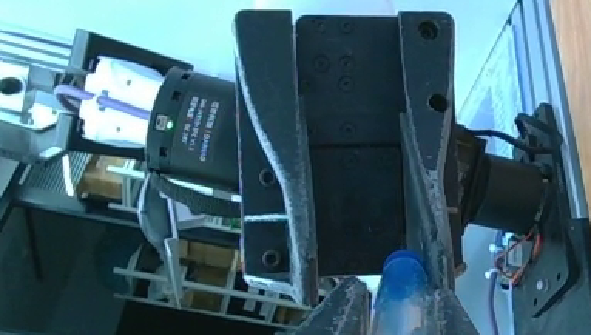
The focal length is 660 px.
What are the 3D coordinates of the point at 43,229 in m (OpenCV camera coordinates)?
(-1.712, 0.445, 5.017)

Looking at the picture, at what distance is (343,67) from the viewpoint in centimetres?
25.8

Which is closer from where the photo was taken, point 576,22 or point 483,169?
point 483,169

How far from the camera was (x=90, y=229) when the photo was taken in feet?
17.139

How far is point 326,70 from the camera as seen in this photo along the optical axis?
25.9cm

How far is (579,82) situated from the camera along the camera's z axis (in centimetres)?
54.8

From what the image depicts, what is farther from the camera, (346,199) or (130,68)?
(130,68)

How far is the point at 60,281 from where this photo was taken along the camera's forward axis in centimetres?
496.2

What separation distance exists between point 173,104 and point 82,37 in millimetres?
225

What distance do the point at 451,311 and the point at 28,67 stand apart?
922mm

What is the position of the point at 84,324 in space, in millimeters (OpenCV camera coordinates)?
(-1405, 1083, 4797)

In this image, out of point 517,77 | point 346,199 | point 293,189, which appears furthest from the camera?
point 517,77

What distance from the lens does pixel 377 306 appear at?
14.9cm

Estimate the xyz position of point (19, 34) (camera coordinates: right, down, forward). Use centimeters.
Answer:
(-33.7, -16.4, 92.3)

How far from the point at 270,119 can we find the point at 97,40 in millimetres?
353

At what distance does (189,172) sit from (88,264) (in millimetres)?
5002

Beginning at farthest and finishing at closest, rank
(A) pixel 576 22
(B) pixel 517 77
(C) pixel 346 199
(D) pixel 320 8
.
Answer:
(B) pixel 517 77, (A) pixel 576 22, (D) pixel 320 8, (C) pixel 346 199

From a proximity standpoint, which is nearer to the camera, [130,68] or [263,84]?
[263,84]

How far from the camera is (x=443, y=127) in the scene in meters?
0.224

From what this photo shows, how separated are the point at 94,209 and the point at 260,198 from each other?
4925 mm

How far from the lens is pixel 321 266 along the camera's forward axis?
0.827 ft

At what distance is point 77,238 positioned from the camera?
5.164 metres

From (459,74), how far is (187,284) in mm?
4463
